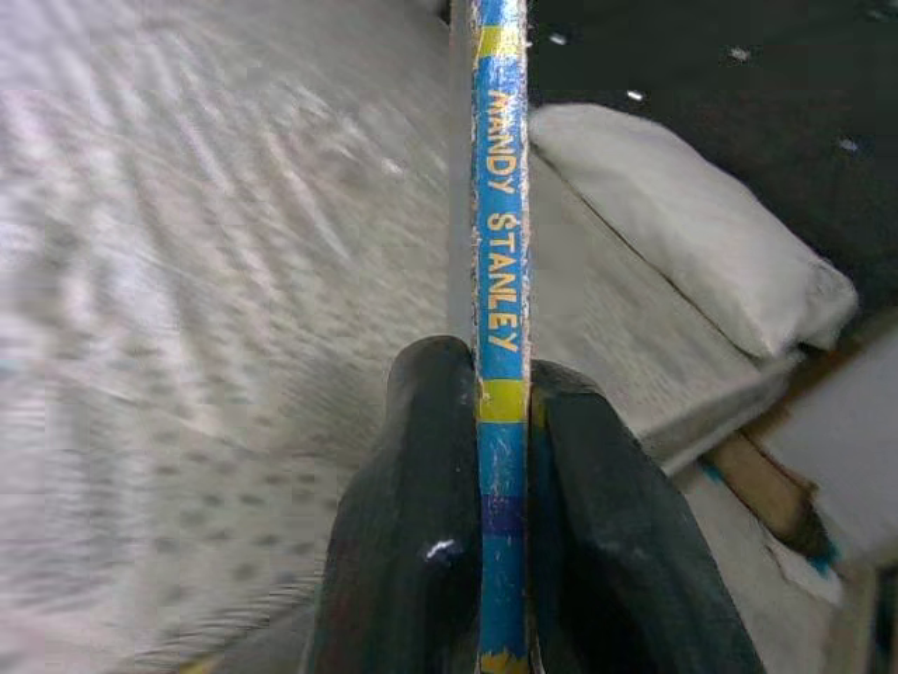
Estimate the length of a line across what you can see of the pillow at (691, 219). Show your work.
True size ≈ 21.3 cm
Endpoints: (652, 264), (730, 177)
Apparent size = √((730 − 652)² + (264 − 177)²) = 117 px
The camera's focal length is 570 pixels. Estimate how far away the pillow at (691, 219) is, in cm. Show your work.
Distance = focal length × true size ÷ apparent size = 570 × 21.3 ÷ 117 = 103.8 cm
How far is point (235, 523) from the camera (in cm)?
25.2
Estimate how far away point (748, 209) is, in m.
0.967
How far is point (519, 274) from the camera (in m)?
0.082
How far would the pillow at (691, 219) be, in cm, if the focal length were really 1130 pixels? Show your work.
Distance = focal length × true size ÷ apparent size = 1130 × 21.3 ÷ 117 = 205.7 cm
